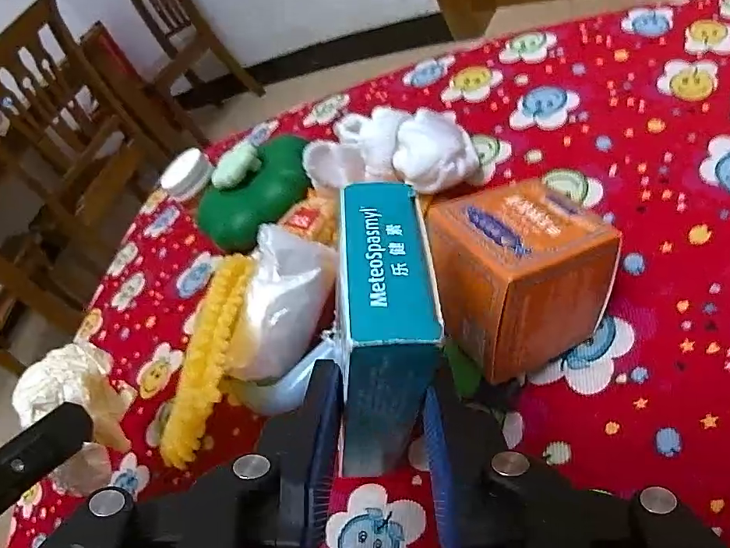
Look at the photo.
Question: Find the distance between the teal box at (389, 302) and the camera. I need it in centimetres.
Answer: 10.1 centimetres

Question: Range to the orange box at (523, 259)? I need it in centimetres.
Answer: 12.7 centimetres

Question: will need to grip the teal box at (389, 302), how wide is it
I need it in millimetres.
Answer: 21 millimetres

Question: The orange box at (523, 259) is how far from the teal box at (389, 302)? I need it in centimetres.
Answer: 4.5 centimetres

